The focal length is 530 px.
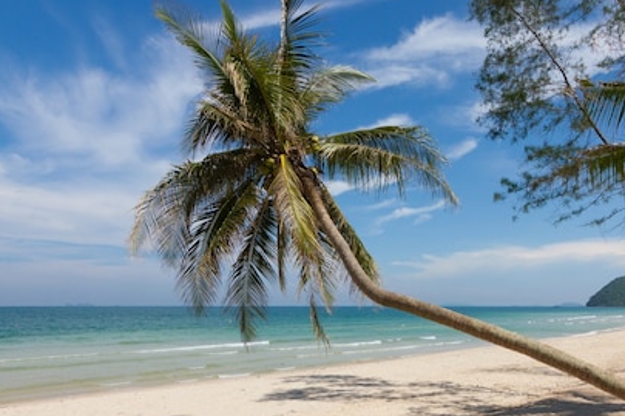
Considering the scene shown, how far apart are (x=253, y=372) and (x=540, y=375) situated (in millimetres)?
9360

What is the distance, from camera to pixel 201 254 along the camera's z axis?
7668 mm

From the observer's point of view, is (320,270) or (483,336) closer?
(483,336)

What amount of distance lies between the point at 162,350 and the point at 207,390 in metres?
14.8

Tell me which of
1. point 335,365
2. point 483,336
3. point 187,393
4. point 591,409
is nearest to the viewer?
point 483,336

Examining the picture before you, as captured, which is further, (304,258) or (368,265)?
(368,265)

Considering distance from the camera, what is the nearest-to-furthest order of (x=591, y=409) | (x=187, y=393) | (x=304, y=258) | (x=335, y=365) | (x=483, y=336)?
1. (x=483, y=336)
2. (x=304, y=258)
3. (x=591, y=409)
4. (x=187, y=393)
5. (x=335, y=365)

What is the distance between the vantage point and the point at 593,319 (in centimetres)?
7068

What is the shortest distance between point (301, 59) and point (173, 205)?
2.68m

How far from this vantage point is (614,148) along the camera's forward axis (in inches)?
236

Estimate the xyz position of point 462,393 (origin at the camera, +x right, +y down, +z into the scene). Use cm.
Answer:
(342, 424, 1170)

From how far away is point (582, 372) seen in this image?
4.23m

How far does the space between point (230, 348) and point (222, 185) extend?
73.4 feet

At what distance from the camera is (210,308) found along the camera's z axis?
7.96 metres

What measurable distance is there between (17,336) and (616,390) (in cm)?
4191

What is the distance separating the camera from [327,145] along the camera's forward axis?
735cm

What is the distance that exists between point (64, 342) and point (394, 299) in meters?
33.1

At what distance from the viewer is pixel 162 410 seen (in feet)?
38.1

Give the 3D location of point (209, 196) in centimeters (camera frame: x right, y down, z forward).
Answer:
(-145, -17, 772)

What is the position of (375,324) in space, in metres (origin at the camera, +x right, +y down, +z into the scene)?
(7.20, 13.09, 58.65)

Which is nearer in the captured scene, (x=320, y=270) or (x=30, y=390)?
(x=320, y=270)

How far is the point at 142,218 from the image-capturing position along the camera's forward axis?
7.33 m

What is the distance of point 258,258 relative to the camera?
819 centimetres
